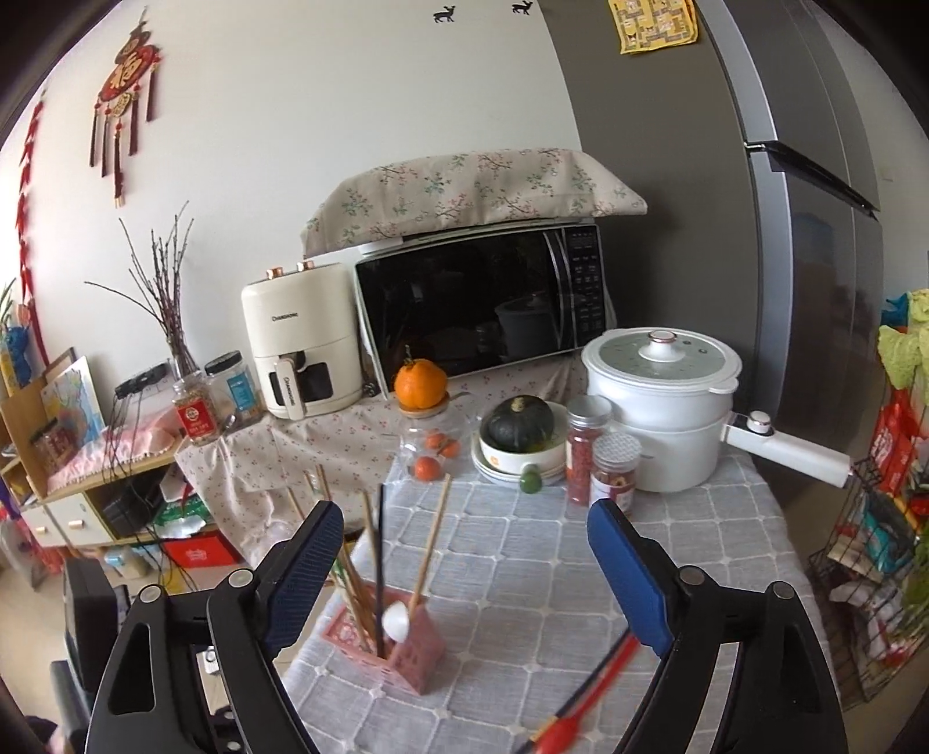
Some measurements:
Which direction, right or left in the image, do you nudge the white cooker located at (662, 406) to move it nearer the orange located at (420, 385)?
left
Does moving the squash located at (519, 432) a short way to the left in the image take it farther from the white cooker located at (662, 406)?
yes
